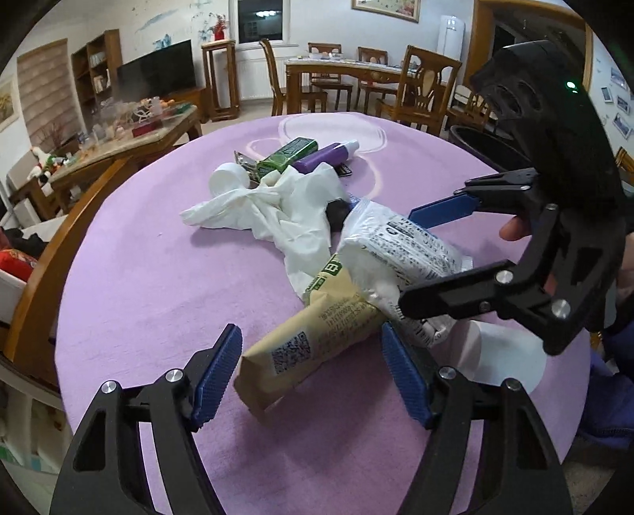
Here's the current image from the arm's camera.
measured depth of the spot at 264,211 = 165 mm
the spot at 237,88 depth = 2563 mm
farthest of the spot at 157,180 and the spot at 228,142 = the spot at 228,142
more distant of the spot at 168,90 / the spot at 253,163 = the spot at 168,90
depth at the spot at 401,77 = 1269 mm
distance between the spot at 237,88 and the spot at 401,77 = 2330 mm
